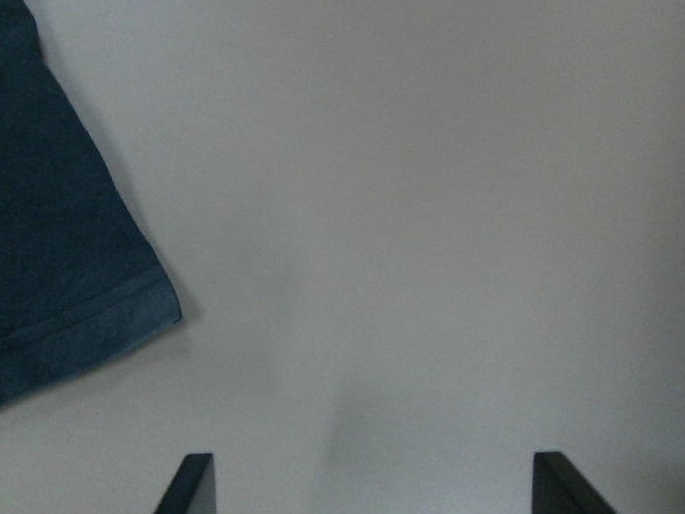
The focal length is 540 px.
1. Quick one: depth of the surface at (153, 226)?
[1] 8.0 inches [2] 5.0 inches
1
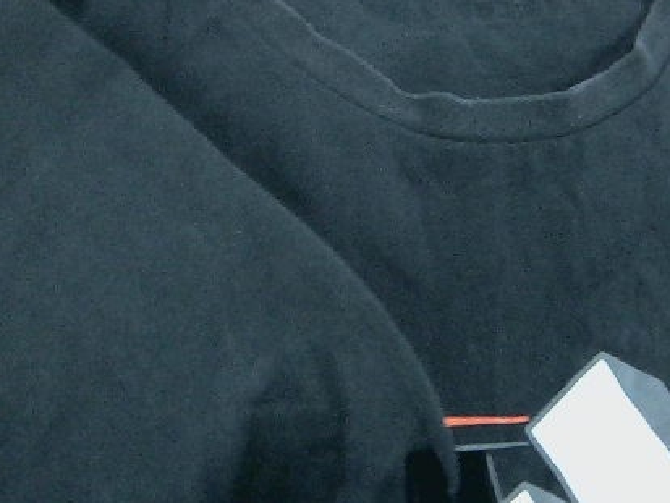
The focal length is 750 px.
2. Quick one: depth of the surface at (292, 342)?
[1] 11.0 inches [2] 5.3 inches [3] 7.6 inches [4] 15.9 inches
3
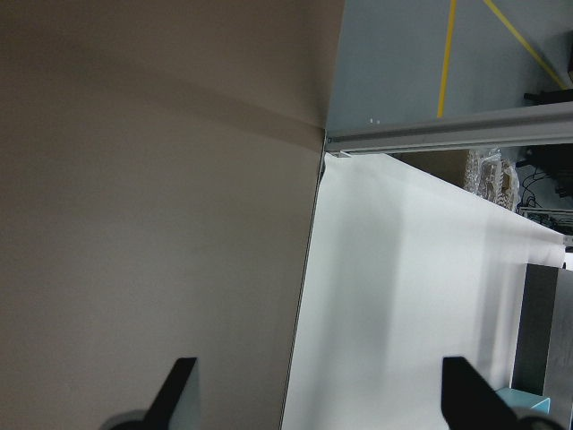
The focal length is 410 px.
3. Quick one: depth of the surface at (503, 283)?
[1] 21.1 inches [2] 44.4 inches [3] 10.0 inches
2
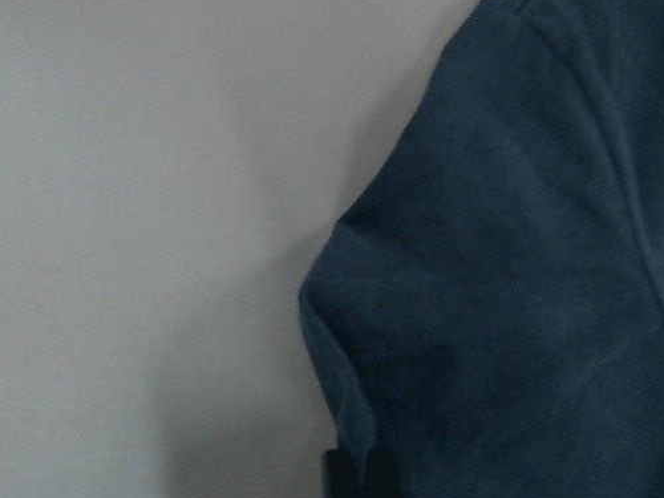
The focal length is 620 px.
4. Quick one: depth of the surface at (396, 154)?
[1] 2.9 inches [2] 8.8 inches [3] 5.0 inches [4] 1.6 inches
2
